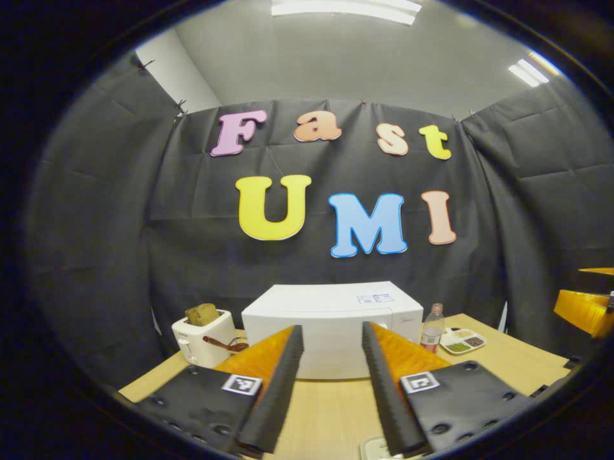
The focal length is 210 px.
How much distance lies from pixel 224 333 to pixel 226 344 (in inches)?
1.70

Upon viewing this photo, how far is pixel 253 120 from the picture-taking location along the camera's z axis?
39.74 inches

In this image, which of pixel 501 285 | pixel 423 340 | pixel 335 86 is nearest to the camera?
pixel 423 340

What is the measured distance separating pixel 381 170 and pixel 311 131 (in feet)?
1.485

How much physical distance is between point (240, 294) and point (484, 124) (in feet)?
6.399

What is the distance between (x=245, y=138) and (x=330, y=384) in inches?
49.92

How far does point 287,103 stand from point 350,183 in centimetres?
71.8

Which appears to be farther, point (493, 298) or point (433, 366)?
point (493, 298)

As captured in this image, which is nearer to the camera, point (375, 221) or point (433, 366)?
point (433, 366)

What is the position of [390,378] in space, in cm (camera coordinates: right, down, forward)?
(3.5, 7.7, 6.3)

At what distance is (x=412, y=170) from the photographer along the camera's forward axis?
946 mm

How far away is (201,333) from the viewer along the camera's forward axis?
0.460 m

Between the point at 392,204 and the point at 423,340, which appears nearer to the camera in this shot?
the point at 423,340

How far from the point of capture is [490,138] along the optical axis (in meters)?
0.757

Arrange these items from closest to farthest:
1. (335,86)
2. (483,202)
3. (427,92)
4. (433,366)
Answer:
(433,366), (483,202), (427,92), (335,86)

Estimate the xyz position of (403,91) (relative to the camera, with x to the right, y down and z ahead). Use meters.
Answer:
(0.996, -1.761, 1.563)

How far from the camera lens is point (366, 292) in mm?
562

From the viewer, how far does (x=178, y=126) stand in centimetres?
96.6

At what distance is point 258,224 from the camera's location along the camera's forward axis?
911mm

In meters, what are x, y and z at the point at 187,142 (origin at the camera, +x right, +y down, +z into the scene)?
(-0.732, -0.590, 0.965)

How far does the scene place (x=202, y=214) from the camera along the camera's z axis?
89.2 centimetres

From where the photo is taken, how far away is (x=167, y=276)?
811 mm

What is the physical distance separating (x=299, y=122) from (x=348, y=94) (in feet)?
4.982
